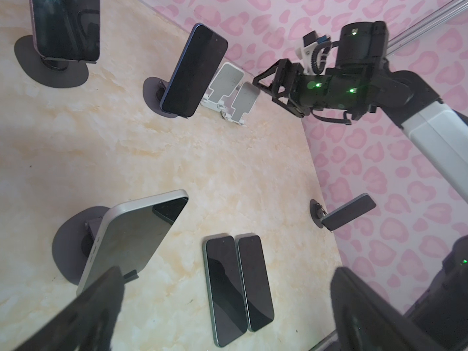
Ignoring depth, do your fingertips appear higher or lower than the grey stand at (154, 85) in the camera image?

In the camera image, the fingertips appear lower than the grey stand at (154, 85).

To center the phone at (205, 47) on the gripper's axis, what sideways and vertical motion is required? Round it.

In its own frame, the gripper should go toward the phone at (205, 47) by 3cm left and 7cm up.

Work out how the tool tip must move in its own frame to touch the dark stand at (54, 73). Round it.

The move that takes the tool tip to the dark stand at (54, 73), in its own frame, is 24cm left, 4cm up and 27cm forward.

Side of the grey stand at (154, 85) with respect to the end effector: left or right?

For alignment with the grey stand at (154, 85), the direction of travel is left.

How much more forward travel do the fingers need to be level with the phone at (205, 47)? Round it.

In the pointing direction, the distance still to close between the jaws and the phone at (205, 47) is 33cm.

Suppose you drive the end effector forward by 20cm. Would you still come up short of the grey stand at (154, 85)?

Yes

